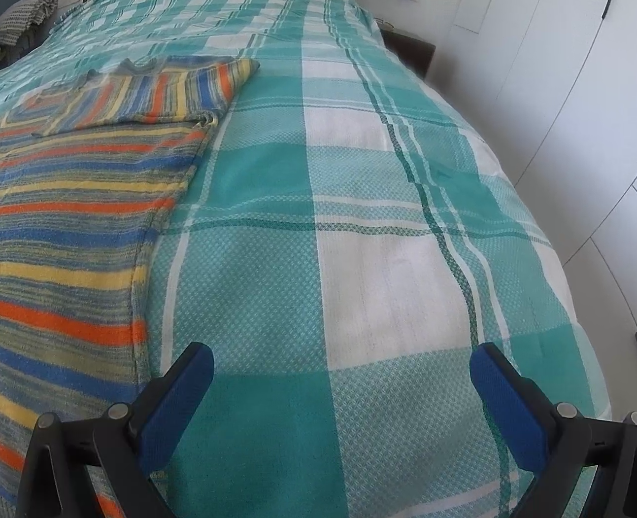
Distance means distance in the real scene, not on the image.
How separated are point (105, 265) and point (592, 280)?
3.237 feet

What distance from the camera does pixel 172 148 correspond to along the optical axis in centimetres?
20.1

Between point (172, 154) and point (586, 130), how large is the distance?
1033 millimetres

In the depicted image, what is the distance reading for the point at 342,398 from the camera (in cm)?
11.5

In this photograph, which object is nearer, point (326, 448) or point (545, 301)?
point (326, 448)

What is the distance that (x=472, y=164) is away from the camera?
25.5 cm

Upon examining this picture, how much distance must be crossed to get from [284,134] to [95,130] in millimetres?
191

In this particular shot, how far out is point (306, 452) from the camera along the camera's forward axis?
0.100 m

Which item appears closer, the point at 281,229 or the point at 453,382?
the point at 453,382

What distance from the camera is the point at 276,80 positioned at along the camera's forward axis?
314mm

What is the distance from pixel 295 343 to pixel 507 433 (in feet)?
0.297

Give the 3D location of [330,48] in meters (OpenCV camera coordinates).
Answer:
(0.015, -0.370, 0.442)

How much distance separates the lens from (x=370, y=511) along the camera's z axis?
0.087 m

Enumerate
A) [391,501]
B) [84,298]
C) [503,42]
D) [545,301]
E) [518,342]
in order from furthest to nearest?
[503,42] → [545,301] → [518,342] → [84,298] → [391,501]

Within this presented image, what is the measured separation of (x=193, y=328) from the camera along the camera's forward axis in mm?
124

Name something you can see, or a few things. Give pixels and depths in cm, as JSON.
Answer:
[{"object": "chest", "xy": [163, 96], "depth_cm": 25.9}]

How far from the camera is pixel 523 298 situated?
0.518 feet

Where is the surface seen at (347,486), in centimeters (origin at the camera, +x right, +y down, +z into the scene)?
(0.9, 8.8, 9.3)
